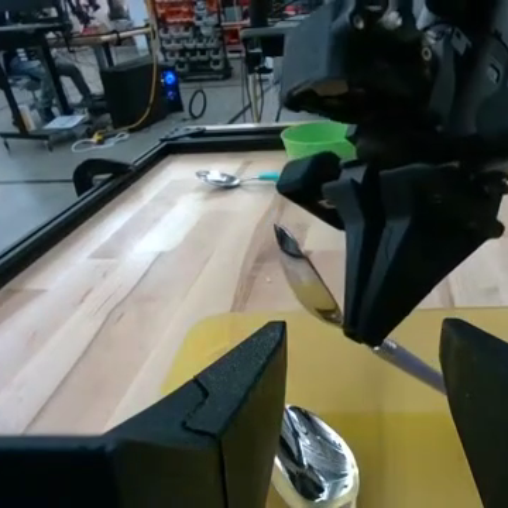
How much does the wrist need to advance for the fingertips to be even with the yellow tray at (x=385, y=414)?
Approx. 5 in

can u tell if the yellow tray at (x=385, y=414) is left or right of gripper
Right

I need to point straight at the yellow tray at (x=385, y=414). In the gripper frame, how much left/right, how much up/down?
1 in to the right; 5 in down

